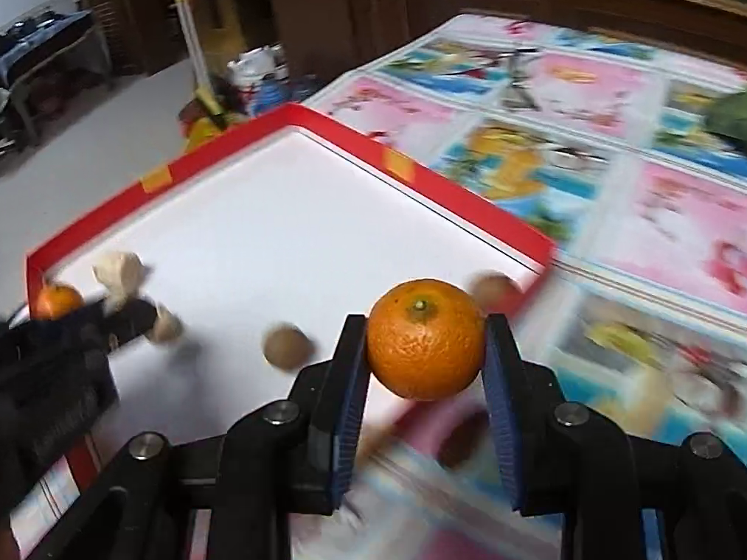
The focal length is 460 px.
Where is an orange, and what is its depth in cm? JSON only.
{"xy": [425, 329], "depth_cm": 9.9}
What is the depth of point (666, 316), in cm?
21.1
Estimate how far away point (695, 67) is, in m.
0.398
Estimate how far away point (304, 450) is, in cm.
6.9
